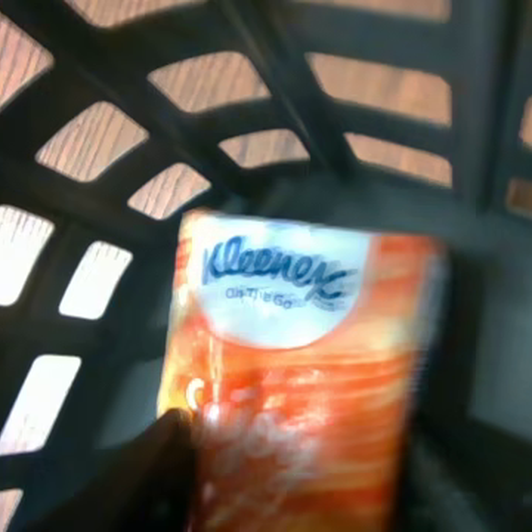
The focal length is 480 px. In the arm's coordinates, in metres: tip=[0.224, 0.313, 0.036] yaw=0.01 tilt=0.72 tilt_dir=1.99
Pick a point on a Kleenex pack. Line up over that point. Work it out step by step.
Kleenex pack: at (294, 386)
Spot straight below the gripper: (285, 436)
Offset right in the picture ≈ 0.006 m
Offset up in the picture ≈ 0.010 m
Picture right, in the arm's axes = (cos(yaw), sin(yaw)) = (cos(0.01), sin(0.01)) = (1.000, 0.010)
Picture up, in the arm's axes = (-sin(yaw), cos(yaw)) = (-0.010, 1.000)
Move = offset right × picture right + offset up × picture up = 0.006 × (1.000, 0.010) + 0.010 × (-0.010, 1.000) = (0.006, 0.010) m
New position = tip + move = (0.224, 0.313) + (0.006, 0.010) = (0.230, 0.323) m
Distance to move = √(0.006² + 0.010²) = 0.012 m
Lined up before the move (within 0.02 m)? 0.012 < 0.02, so yes
